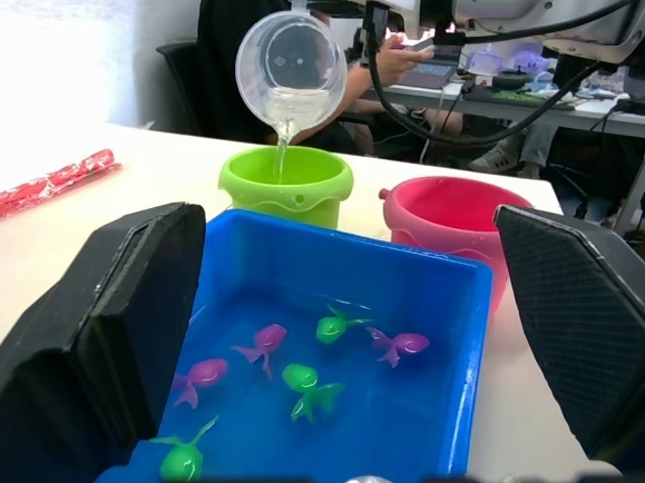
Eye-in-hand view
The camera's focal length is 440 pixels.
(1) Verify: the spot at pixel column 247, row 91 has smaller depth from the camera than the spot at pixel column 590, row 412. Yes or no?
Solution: no
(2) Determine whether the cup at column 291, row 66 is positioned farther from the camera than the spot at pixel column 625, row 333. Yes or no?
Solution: yes
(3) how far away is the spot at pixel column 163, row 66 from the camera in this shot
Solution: 95.9cm
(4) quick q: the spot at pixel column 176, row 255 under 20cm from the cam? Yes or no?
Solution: yes
